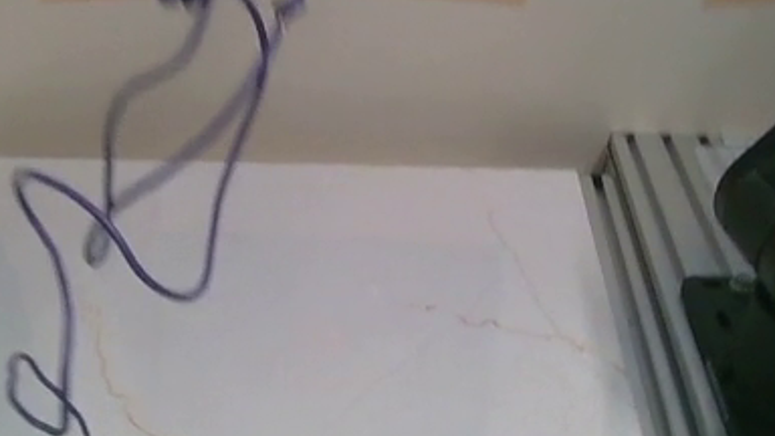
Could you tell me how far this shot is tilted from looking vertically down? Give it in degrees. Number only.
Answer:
58
